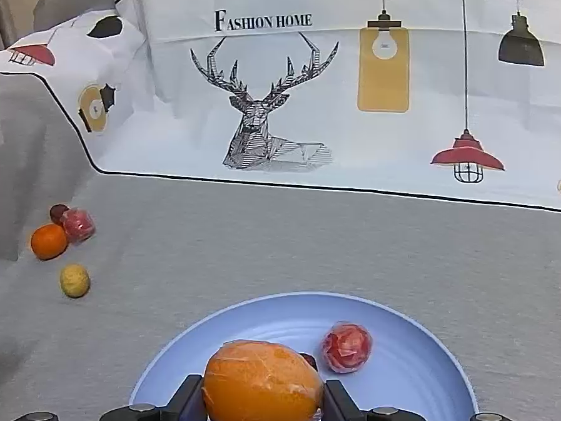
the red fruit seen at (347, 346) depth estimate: 0.275 meters
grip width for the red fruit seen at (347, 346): 0.031 meters
